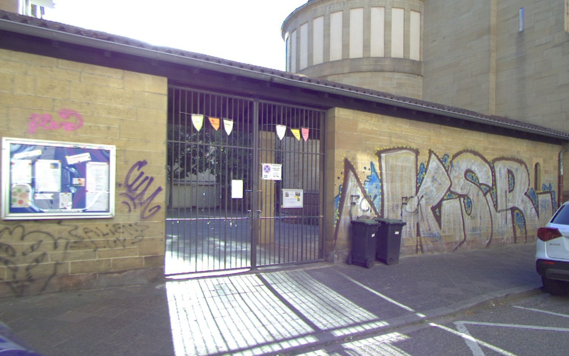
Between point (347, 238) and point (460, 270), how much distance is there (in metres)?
2.21

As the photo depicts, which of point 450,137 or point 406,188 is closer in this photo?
point 406,188

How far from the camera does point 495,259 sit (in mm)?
8454

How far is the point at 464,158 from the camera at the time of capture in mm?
10279

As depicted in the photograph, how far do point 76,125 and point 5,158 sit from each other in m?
0.94

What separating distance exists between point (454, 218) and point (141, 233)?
26.4 feet

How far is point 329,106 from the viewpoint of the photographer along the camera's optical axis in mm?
7876

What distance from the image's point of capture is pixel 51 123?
4.97m

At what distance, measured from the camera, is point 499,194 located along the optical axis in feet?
36.8

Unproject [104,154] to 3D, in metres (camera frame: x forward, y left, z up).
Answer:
(5.36, 2.66, 0.34)

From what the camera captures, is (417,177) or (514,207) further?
(514,207)

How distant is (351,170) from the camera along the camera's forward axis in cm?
798

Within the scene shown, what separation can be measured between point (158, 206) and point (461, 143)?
8.22m

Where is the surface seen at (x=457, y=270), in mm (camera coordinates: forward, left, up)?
(7106, -3302, -1698)

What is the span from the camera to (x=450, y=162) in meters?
9.89

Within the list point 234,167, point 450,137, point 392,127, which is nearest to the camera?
point 392,127

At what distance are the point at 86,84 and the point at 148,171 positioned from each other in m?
1.47

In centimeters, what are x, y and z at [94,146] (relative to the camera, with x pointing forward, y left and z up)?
(527, 277, 44)

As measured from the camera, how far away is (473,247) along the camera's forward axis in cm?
1016

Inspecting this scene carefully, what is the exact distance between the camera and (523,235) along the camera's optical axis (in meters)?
11.9

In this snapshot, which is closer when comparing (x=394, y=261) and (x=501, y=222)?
(x=394, y=261)

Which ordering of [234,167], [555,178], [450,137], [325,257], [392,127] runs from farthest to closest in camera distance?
1. [234,167]
2. [555,178]
3. [450,137]
4. [392,127]
5. [325,257]

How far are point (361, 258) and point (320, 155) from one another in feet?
7.39
